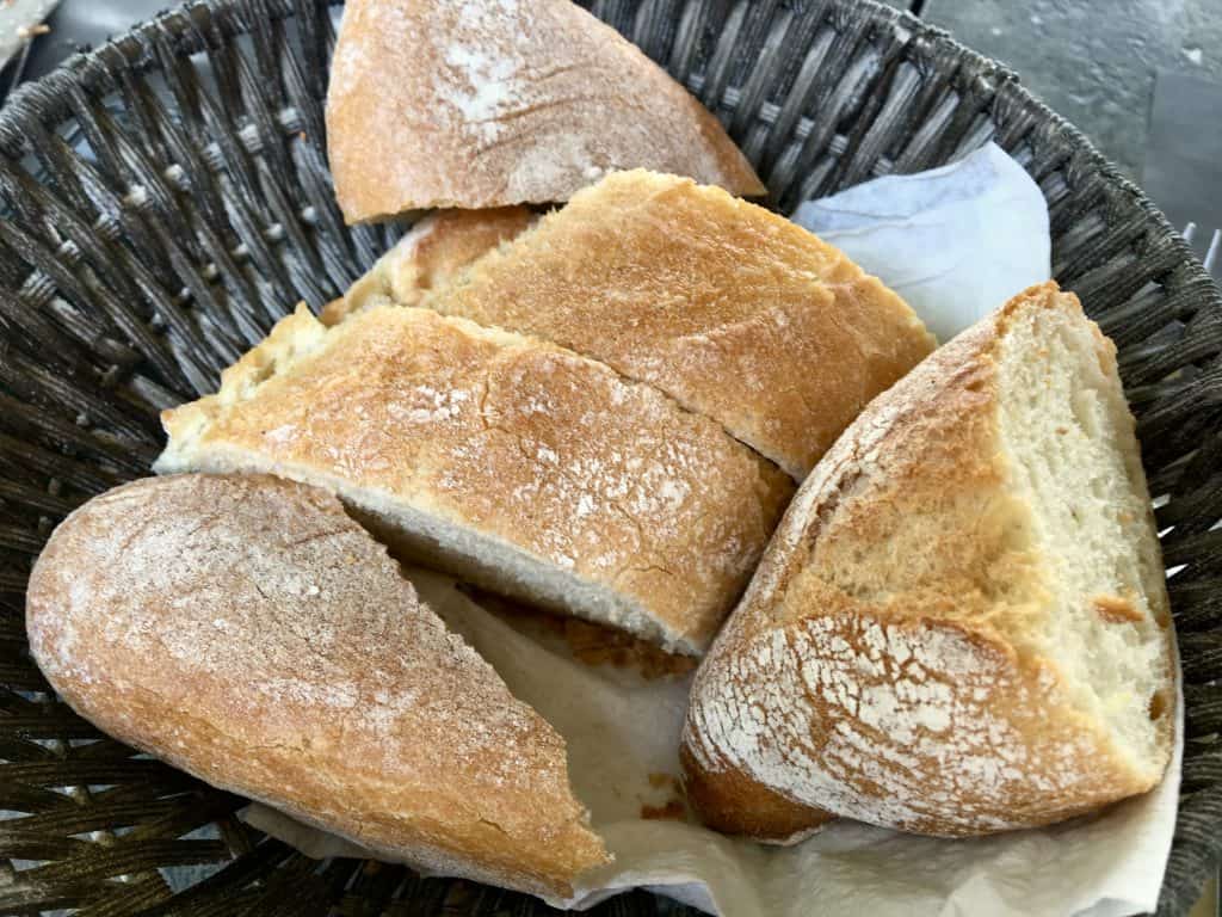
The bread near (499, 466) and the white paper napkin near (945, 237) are 4 inches apart.
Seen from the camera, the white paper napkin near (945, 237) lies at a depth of 12 inches.
